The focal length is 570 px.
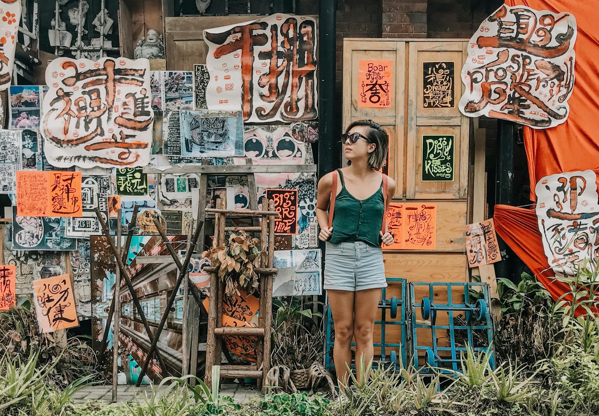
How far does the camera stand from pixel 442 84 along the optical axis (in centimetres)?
553

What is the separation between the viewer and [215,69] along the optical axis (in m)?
5.64

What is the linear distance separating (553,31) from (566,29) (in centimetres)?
11

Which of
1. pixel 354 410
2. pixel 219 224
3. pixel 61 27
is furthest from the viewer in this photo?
pixel 61 27

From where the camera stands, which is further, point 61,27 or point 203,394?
point 61,27

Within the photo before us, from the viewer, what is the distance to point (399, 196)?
18.1 feet

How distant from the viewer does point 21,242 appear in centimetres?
559

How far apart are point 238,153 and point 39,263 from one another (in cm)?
228

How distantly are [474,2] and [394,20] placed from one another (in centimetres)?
105

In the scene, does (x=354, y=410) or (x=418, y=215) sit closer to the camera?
(x=354, y=410)

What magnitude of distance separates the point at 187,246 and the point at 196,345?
36.7 inches

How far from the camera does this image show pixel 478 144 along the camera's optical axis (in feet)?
19.0

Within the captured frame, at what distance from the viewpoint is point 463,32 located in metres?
6.26

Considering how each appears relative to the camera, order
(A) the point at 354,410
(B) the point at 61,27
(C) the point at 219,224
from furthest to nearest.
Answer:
(B) the point at 61,27 > (C) the point at 219,224 > (A) the point at 354,410

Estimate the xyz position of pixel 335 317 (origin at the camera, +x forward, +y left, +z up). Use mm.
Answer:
(4405, -277, -845)

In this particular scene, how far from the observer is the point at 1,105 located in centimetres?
557

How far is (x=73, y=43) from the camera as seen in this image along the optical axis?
19.2 feet

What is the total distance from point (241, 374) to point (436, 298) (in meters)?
1.98

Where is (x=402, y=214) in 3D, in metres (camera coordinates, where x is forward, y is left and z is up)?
(5.52, -0.99, -0.07)

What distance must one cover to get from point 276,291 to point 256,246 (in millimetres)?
788

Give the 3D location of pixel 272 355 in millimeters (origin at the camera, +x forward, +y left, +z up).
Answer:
(5110, 244, -1328)

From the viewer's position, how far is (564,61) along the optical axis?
212 inches
